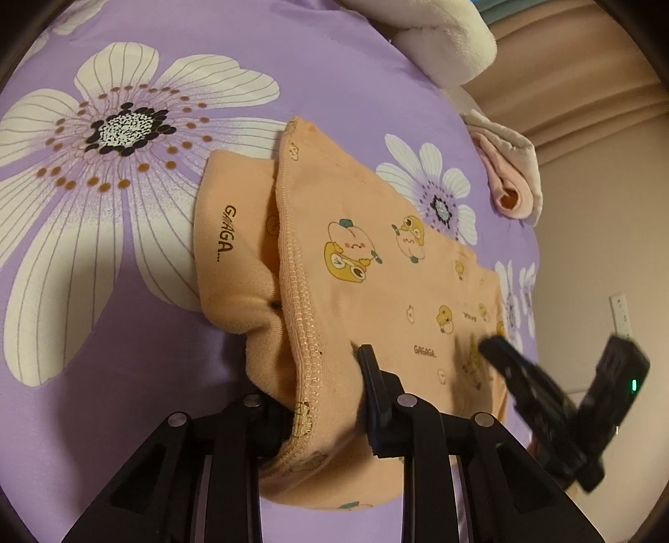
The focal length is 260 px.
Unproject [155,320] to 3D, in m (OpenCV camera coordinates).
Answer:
(-0.072, 0.014, 0.085)

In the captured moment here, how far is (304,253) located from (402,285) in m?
0.09

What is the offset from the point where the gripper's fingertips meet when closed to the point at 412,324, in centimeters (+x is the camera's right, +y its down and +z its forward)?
(5.5, -0.8, 4.2)

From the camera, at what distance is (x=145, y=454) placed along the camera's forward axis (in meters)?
0.04

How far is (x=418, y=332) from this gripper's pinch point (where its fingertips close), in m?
0.08

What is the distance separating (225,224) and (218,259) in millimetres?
16

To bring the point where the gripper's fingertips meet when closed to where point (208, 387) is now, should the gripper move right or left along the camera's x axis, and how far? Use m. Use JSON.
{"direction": "left", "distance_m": 0.051}

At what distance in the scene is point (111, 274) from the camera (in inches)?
2.99

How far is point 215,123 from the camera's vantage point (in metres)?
0.13

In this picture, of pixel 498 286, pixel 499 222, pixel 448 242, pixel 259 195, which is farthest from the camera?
pixel 499 222

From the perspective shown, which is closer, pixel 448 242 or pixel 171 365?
pixel 171 365

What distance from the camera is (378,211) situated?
7.45 inches

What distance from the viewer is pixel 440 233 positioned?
0.851ft

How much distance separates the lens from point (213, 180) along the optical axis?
0.11 m

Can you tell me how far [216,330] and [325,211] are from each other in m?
0.09

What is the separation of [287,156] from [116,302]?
119mm

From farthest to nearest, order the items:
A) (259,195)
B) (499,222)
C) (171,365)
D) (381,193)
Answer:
1. (499,222)
2. (381,193)
3. (259,195)
4. (171,365)

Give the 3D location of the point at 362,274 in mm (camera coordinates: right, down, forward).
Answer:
(17, -7, 154)

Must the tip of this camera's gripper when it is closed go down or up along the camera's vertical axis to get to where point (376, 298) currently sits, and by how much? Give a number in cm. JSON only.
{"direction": "up", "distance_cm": 2.7}

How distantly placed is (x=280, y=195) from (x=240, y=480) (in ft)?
0.39

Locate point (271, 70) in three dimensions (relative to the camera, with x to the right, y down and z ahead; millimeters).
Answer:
(-57, -197, 169)

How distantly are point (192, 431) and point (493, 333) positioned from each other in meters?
0.33

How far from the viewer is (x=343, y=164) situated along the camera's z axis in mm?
175

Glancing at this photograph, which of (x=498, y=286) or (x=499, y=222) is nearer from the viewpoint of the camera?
(x=498, y=286)

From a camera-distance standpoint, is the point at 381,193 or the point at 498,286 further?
the point at 498,286

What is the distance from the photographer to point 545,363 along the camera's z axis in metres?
0.81

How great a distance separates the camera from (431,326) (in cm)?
19.0
